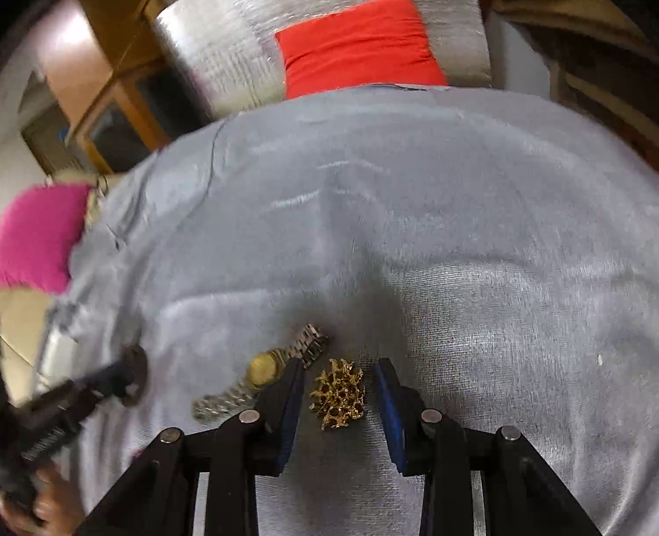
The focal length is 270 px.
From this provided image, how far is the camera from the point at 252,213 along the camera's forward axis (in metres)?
0.299

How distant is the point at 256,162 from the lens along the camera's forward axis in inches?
16.66

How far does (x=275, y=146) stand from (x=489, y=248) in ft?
1.328

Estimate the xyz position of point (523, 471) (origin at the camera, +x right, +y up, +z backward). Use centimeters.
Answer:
(5.6, -5.6, -4.4)

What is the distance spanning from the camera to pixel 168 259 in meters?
0.319

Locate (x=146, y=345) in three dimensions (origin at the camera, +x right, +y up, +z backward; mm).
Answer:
(-196, -77, -230)

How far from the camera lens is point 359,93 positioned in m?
0.474

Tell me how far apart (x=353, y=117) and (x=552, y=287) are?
39.9cm

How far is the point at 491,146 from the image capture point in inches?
9.20

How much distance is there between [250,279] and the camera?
221 mm

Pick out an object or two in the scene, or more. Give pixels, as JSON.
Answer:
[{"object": "gold chain", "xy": [339, 394]}]

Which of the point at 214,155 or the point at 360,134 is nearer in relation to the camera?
the point at 360,134

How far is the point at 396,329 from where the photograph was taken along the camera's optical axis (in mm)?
143

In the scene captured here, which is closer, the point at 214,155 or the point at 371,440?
the point at 371,440

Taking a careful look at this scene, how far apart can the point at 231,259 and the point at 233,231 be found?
0.051 metres

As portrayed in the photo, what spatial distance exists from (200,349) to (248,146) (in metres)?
0.406

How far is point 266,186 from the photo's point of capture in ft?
1.101

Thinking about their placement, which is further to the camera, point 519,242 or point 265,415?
point 519,242
